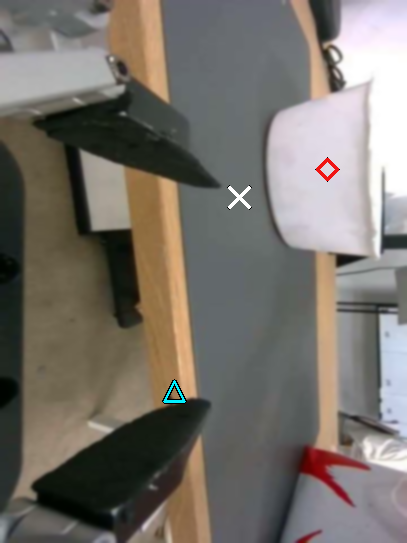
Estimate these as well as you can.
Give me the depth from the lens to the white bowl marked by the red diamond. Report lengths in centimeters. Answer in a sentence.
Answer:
The white bowl marked by the red diamond sits 30.0 centimeters from the camera.
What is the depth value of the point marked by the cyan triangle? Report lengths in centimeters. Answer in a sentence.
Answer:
The distance between the camera and the point marked by the cyan triangle comes out to 23.5 centimeters.
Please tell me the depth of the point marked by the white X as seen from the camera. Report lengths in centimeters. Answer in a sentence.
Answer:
Measured from the camera, the point marked by the white X is 29.0 centimeters away.
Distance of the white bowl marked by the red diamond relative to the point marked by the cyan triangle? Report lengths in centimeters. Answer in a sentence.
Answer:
From the point marked by the cyan triangle to the white bowl marked by the red diamond it is 25.5 centimeters.
